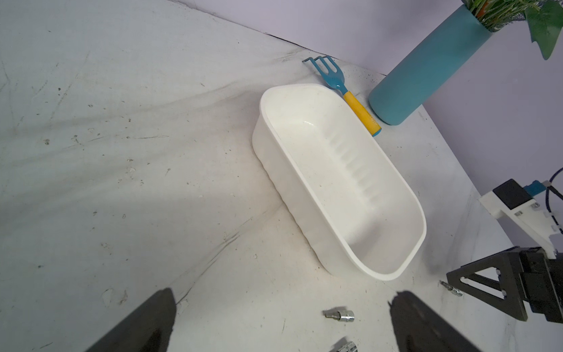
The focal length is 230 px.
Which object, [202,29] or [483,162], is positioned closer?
[202,29]

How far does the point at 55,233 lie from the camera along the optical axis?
0.594 ft

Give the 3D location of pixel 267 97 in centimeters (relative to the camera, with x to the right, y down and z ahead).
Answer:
(-1.6, -8.8, 27.2)

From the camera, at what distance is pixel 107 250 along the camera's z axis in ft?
0.625

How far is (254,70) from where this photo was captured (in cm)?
39.4

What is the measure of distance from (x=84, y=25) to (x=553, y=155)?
928mm

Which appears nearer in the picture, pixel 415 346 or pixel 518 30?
pixel 415 346

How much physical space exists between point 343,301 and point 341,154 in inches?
7.98

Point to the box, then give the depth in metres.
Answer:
(284, 185), 0.267 metres

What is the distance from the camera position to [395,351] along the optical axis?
10.20 inches

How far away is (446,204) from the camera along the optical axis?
1.545 ft

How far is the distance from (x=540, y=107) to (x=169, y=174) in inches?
32.21

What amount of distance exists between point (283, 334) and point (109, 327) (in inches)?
5.54

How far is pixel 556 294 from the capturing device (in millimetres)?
228

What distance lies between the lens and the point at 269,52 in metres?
0.443

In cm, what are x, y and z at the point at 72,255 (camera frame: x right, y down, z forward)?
(-16.2, 5.8, 17.9)

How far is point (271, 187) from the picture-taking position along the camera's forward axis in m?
0.291

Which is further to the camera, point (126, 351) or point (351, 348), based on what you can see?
point (351, 348)
